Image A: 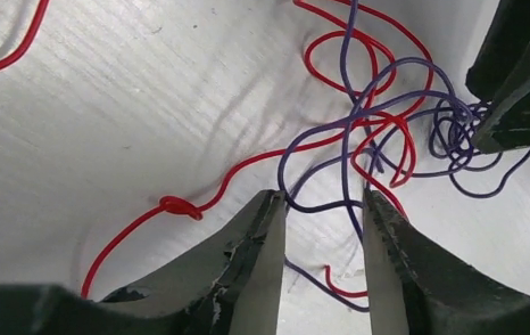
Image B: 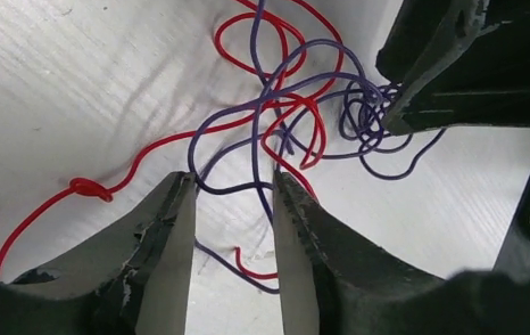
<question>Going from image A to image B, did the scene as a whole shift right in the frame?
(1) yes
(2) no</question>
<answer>(2) no</answer>
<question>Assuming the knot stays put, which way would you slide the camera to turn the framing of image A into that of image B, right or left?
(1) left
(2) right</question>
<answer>(2) right</answer>
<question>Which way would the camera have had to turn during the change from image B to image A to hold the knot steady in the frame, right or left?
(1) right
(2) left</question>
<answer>(1) right</answer>
